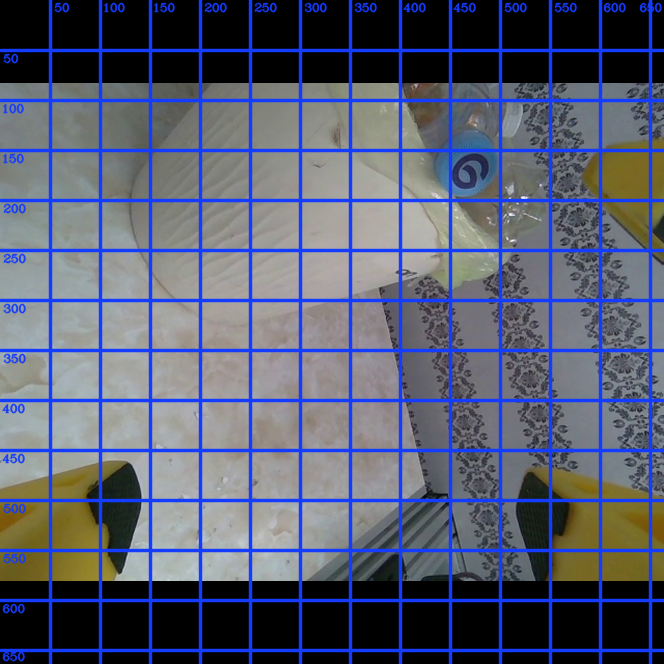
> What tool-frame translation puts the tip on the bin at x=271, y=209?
left 4.1 centimeters, up 2.5 centimeters and forward 23.3 centimeters
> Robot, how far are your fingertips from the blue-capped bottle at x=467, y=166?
approx. 19.0 centimeters
